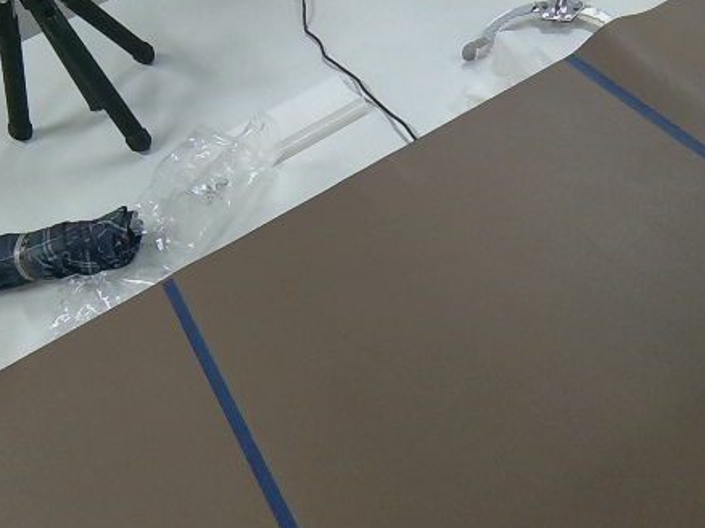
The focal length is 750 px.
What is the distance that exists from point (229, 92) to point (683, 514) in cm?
70.7

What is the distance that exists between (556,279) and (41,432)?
377 mm

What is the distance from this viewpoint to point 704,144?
59.4 centimetres

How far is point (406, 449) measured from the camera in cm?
46.6

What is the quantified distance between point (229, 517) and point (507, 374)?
0.200m

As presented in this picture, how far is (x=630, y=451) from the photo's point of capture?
1.442 feet

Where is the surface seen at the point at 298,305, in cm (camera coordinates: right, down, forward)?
(-4.0, 3.1, 55.7)

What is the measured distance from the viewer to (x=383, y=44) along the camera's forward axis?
938 mm

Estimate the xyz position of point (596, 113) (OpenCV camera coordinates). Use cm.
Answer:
(20.8, -12.8, 63.7)

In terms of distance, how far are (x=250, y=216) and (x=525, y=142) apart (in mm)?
297

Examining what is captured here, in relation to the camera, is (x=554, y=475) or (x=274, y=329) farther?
(x=274, y=329)

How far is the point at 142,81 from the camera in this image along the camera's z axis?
969 millimetres

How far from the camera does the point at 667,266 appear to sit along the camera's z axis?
52.2cm

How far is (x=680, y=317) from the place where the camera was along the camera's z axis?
0.493 m

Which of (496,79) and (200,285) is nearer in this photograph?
(200,285)

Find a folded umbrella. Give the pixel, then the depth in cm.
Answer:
(28, 256), 72.4 cm

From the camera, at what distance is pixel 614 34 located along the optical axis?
70.2 centimetres

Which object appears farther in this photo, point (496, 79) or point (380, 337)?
point (496, 79)
